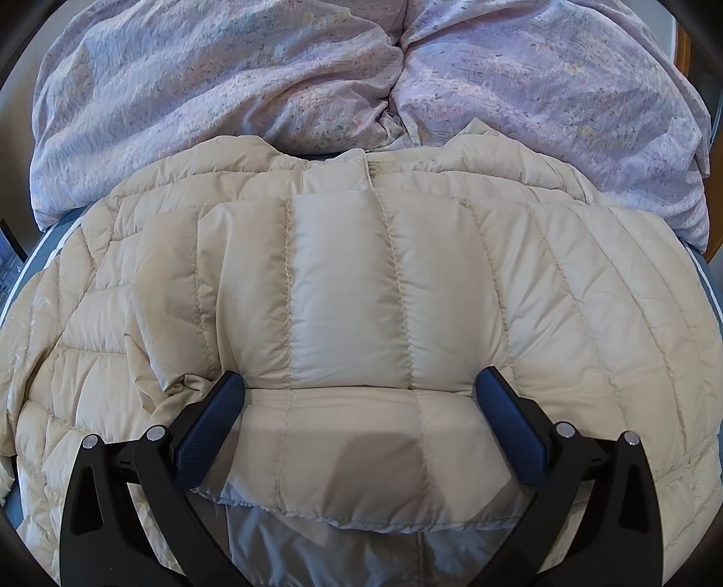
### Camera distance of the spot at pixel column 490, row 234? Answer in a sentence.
In this image, the depth of the spot at pixel column 490, row 234 is roughly 127 millimeters.

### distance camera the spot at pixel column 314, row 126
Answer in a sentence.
The spot at pixel column 314, row 126 sits 210 millimeters from the camera.

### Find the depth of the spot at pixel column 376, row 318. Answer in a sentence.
The spot at pixel column 376, row 318 lies at roughly 103 millimeters from the camera.

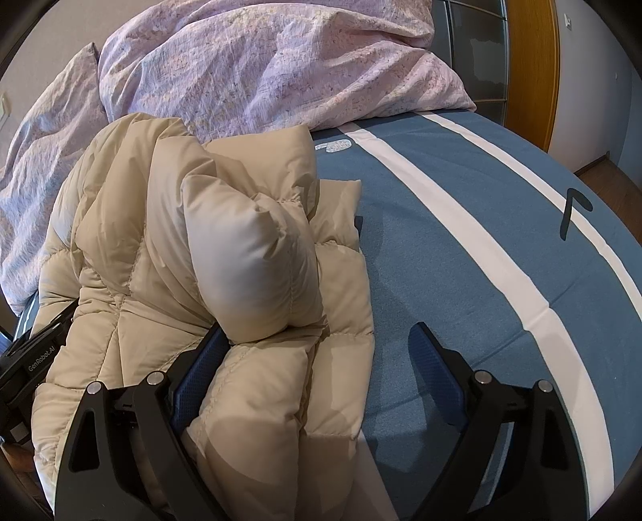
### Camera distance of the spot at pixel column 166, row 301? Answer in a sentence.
In this image, the depth of the spot at pixel column 166, row 301 is roughly 99 millimeters.

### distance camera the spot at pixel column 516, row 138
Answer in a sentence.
The spot at pixel column 516, row 138 sits 236 millimeters from the camera.

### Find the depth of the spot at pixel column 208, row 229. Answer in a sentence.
The spot at pixel column 208, row 229 lies at roughly 70 millimeters from the camera.

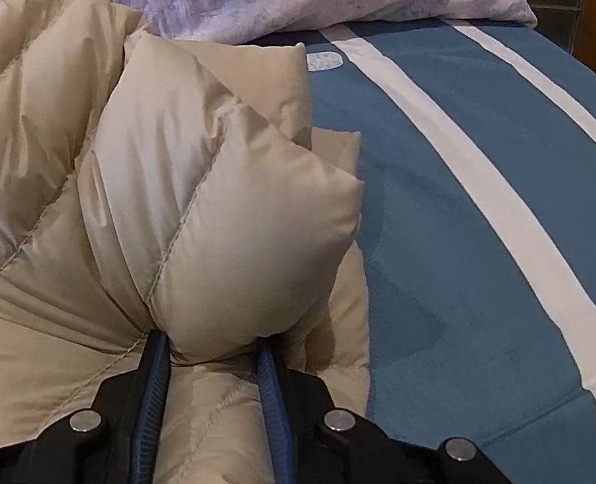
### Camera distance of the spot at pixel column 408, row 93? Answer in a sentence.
In this image, the depth of the spot at pixel column 408, row 93 is roughly 250 millimeters.

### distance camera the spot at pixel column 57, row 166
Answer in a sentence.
The spot at pixel column 57, row 166 sits 89 millimeters from the camera.

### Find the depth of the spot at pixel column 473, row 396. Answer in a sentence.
The spot at pixel column 473, row 396 lies at roughly 127 millimeters from the camera.

